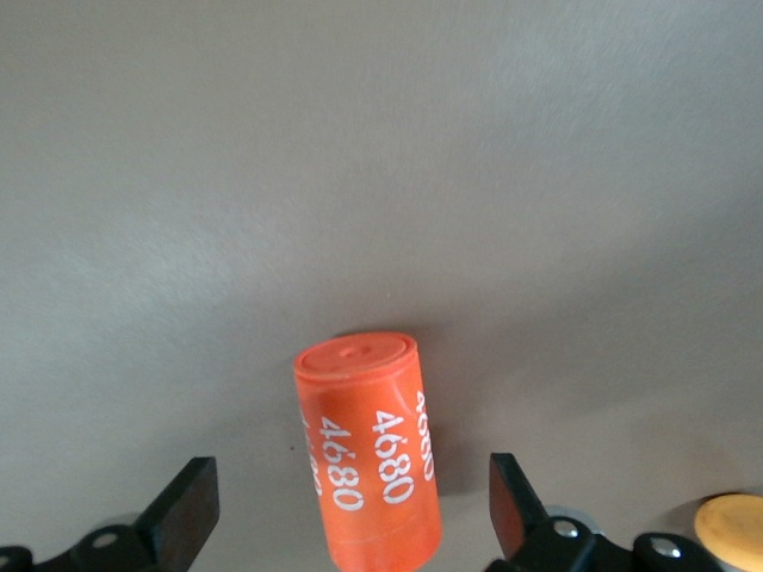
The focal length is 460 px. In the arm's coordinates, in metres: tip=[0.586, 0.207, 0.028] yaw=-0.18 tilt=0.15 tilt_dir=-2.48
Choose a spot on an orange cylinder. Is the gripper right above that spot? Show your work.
Orange cylinder: pixel (359, 380)
Where the gripper would land: (356, 465)
Gap right in the picture ≈ 0.003 m
Gap up in the picture ≈ 0.035 m
Picture right, in the arm's axes = (cos(yaw), sin(yaw)) = (cos(-0.18), sin(-0.18)) = (0.984, -0.179)
Picture up, in the arm's axes = (-sin(yaw), cos(yaw)) = (0.179, 0.984)
Move = gap right × picture right + gap up × picture up = 0.003 × (0.984, -0.179) + 0.035 × (0.179, 0.984) = (0.009, 0.034) m
Goal = tip + move = (0.586, 0.207) + (0.009, 0.034) = (0.595, 0.241) m
Length of the move = √(0.009² + 0.034²) = 0.035 m
Lined up (within 0.02 m)? 0.035 ≥ 0.02, so no
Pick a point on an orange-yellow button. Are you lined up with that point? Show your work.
Orange-yellow button: pixel (730, 521)
Where the gripper would land: (356, 465)
Gap right in the picture ≈ 0.143 m
Gap up in the picture ≈ -0.033 m
Picture right, in the arm's axes = (cos(yaw), sin(yaw)) = (cos(-0.18), sin(-0.18)) = (0.984, -0.179)
Picture up, in the arm's axes = (-sin(yaw), cos(yaw)) = (0.179, 0.984)
Move = gap right × picture right + gap up × picture up = 0.143 × (0.984, -0.179) + (-0.033) × (0.179, 0.984) = (0.135, -0.058) m
Goal = tip + move = (0.586, 0.207) + (0.135, -0.058) = (0.721, 0.149) m
Length of the move = √(0.135² + (-0.058)²) = 0.147 m
Lined up (within 0.02 m)? 0.147 ≥ 0.02, so no
